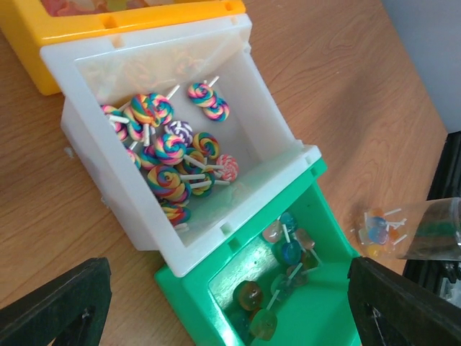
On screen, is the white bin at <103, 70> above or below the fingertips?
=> In the frame, the white bin at <103, 70> is above the fingertips.
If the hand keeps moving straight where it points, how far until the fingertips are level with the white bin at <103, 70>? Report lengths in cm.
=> 8.7 cm.
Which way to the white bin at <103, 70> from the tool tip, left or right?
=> Left, judging by the image.
